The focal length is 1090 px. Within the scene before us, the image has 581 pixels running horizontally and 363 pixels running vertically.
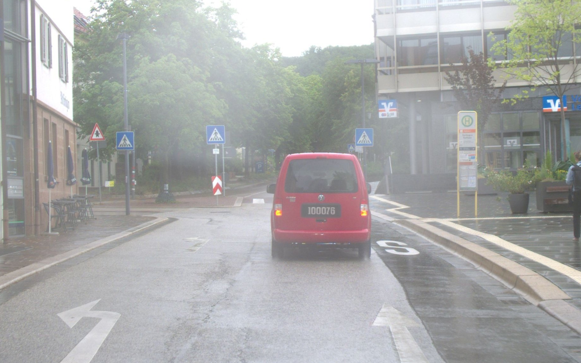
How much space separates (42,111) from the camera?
2579 cm

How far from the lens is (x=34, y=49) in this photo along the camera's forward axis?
25.5m

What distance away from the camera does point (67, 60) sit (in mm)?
31021

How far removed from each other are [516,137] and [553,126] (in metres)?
1.94

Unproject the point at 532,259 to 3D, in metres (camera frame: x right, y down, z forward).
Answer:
(3.77, 1.21, 16.94)

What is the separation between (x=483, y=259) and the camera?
18.2 m

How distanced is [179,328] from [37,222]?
51.3 feet

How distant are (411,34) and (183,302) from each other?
5192 centimetres

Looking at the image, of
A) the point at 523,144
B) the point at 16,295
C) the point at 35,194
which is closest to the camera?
the point at 16,295

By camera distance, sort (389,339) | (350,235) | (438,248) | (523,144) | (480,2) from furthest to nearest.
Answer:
(480,2), (523,144), (438,248), (350,235), (389,339)

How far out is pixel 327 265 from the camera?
1757 cm

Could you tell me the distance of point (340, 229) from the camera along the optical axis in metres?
17.9

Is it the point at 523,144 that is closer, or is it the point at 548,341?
the point at 548,341

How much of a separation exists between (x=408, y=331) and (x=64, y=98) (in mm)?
21521

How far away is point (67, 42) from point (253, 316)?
2134cm

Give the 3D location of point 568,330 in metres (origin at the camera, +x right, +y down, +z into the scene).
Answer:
(2.70, 1.44, 10.58)

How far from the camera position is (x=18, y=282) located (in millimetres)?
14707

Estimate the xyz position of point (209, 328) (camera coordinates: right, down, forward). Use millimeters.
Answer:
(-774, 1398, 10391)

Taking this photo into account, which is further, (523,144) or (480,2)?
(480,2)

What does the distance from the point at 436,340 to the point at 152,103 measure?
35.7 meters

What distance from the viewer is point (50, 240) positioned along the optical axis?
22.3 meters

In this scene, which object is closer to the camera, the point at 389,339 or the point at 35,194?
the point at 389,339

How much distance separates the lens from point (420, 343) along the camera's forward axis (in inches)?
382
